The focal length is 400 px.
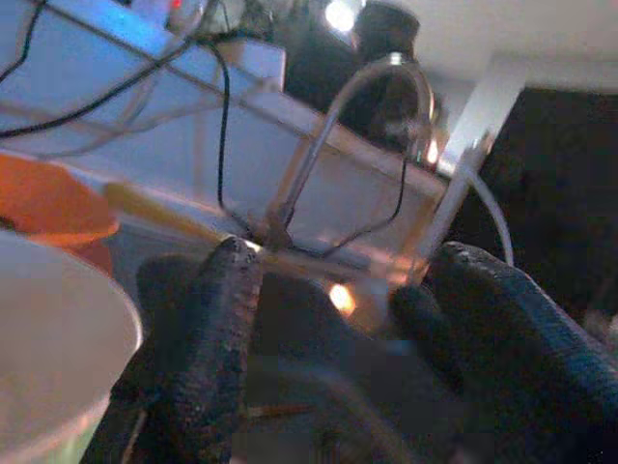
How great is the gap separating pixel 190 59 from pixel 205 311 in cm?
49.5

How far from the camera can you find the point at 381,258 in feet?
2.786

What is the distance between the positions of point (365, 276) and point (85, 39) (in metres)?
0.547

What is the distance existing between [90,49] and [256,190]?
282 millimetres

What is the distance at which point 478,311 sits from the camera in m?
0.077

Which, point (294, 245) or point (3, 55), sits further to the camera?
point (294, 245)

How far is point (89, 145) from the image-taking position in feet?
1.556

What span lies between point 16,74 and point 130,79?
0.110m

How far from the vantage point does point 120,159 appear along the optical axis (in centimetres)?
50.0

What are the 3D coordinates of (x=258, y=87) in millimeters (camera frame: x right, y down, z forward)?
(-72, -197, 533)

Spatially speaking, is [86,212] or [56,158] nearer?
[86,212]

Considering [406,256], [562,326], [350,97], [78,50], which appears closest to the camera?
[562,326]

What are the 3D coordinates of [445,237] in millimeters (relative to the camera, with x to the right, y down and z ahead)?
(250, 11, 723)

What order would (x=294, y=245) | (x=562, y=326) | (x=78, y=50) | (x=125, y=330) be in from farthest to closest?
(x=294, y=245), (x=78, y=50), (x=125, y=330), (x=562, y=326)

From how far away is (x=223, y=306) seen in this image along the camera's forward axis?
6.9cm

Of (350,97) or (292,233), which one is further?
(292,233)

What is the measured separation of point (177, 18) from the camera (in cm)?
46.1

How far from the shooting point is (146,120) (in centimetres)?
49.5

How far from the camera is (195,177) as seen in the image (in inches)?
22.05

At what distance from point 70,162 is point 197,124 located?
0.533 feet

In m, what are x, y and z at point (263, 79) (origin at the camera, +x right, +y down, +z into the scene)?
(-0.065, -0.205, 0.526)

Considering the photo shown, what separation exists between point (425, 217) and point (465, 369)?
818mm

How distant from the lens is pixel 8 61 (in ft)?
1.311
